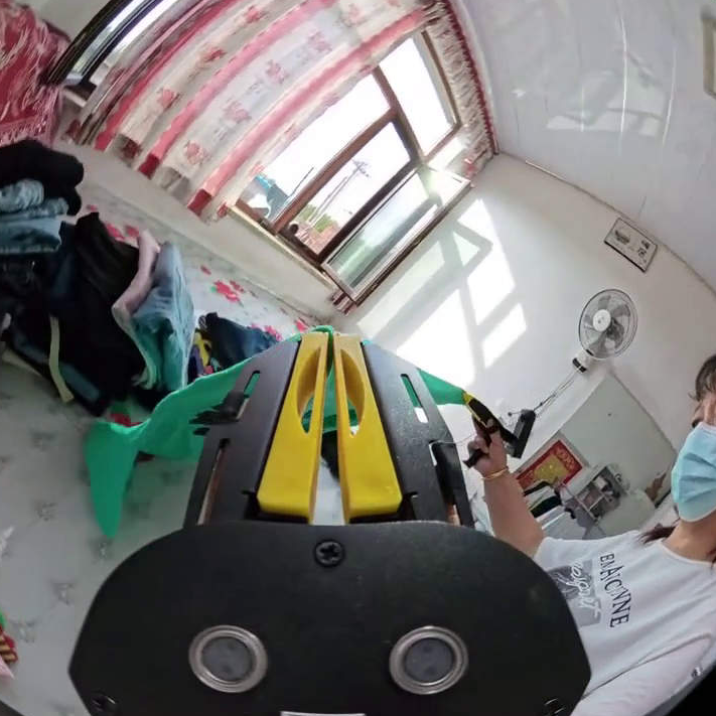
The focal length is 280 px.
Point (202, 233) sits 1.610 m from the camera.
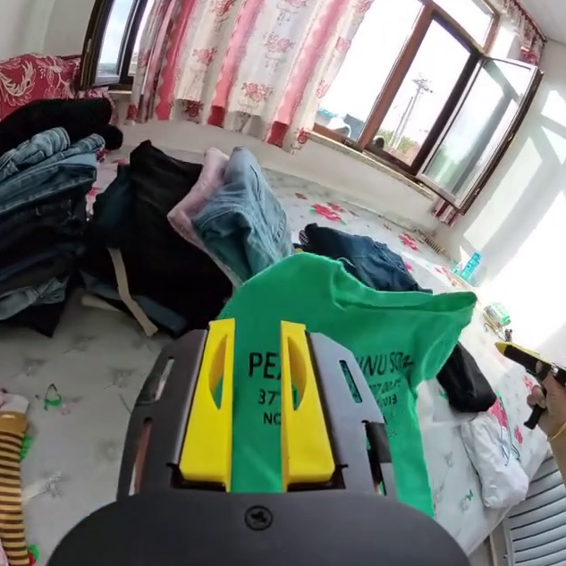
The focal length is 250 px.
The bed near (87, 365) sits 0.389 m from the camera.
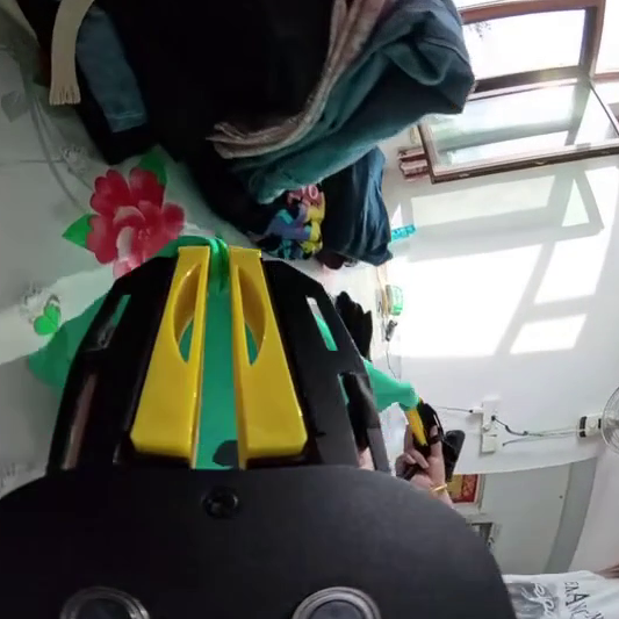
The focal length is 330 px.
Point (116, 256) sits 0.282 m from the camera.
